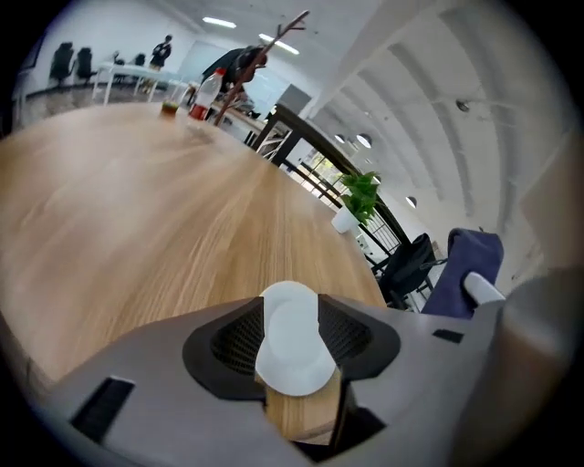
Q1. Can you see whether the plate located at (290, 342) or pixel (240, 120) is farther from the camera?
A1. That's pixel (240, 120).

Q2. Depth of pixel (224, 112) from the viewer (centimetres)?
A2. 68.3 centimetres, roughly.

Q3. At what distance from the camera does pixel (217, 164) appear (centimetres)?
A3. Looks like 30.4 centimetres.

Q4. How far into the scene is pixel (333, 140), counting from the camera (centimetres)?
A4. Somewhere near 515.2 centimetres.

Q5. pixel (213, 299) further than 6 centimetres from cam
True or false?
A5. True

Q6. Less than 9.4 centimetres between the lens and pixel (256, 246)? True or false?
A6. False

